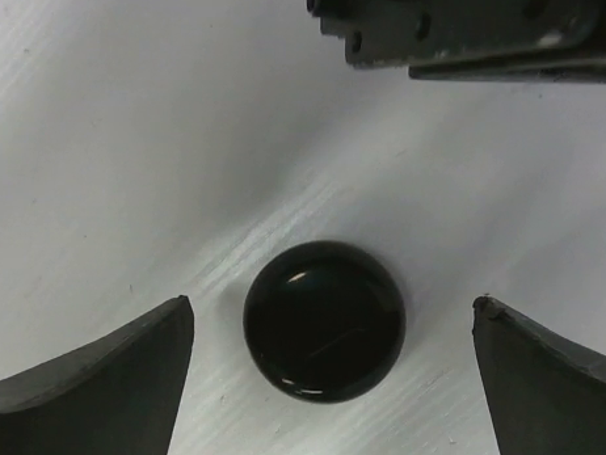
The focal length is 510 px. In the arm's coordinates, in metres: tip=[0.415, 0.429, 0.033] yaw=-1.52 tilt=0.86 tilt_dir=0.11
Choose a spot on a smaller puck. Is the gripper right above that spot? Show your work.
Smaller puck: pixel (325, 310)
Spot straight below the gripper: (332, 307)
Error right in the image ≈ -0.002 m
Error up in the image ≈ 0.000 m
Image right, in the arm's axes = (cos(yaw), sin(yaw)) = (cos(-1.52), sin(-1.52)) = (0.051, -0.999)
Image up, in the arm's axes = (-sin(yaw), cos(yaw)) = (0.999, 0.051)
Move = error right × image right + error up × image up = -0.002 × (0.051, -0.999) + 0.000 × (0.999, 0.051) = (0.000, 0.002) m
Target = tip + move = (0.415, 0.429) + (0.000, 0.002) = (0.415, 0.431) m
Length of the move = √(0.000² + 0.002²) = 0.002 m
Lined up (within 0.02 m)? 0.002 < 0.02, so yes
